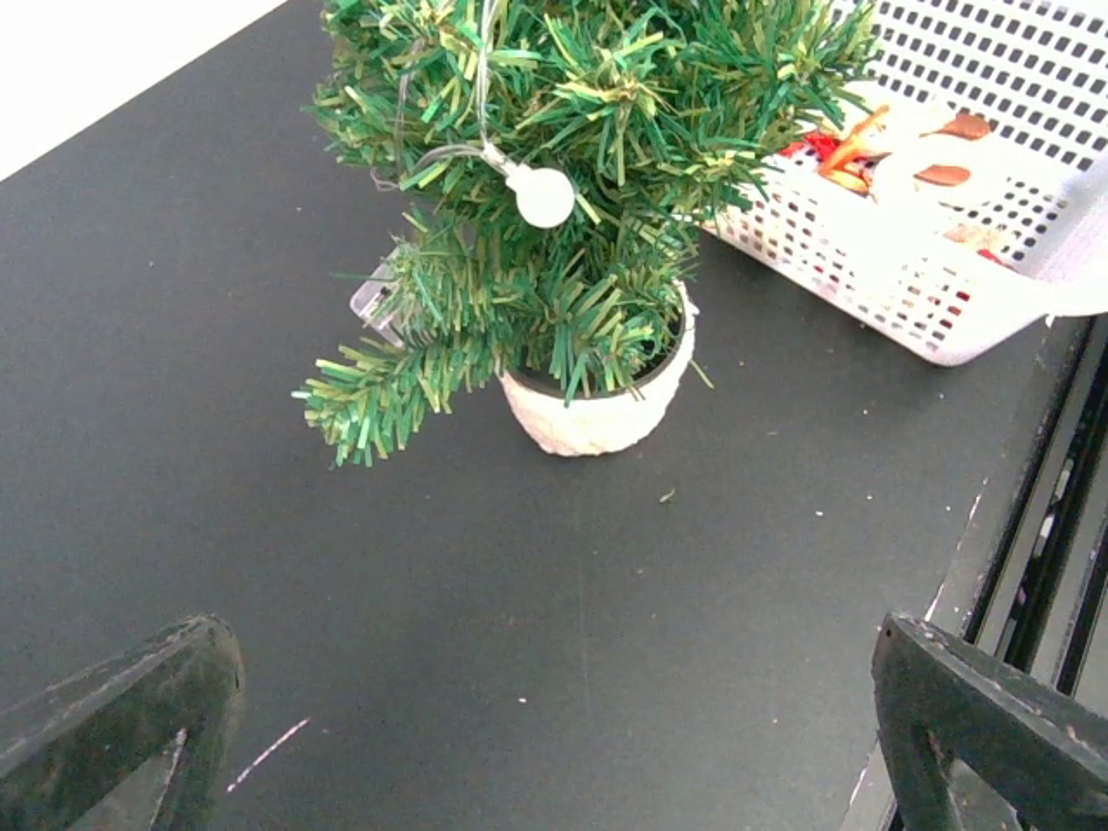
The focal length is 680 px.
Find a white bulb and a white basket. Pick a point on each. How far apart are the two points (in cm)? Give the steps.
White bulb: at (544, 198), depth ≈ 18.2 cm
White basket: at (1017, 61), depth ≈ 44.0 cm
Difference in the image plane ≈ 35.1 cm
Depth difference = 44.0 - 18.2 = 25.8 cm
Total distance = √(difference in the image plane² + depth difference²) = √(35.1² + 25.8²) = 43.6 cm
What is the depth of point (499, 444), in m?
0.375
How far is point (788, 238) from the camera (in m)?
0.385
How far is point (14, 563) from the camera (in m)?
0.354
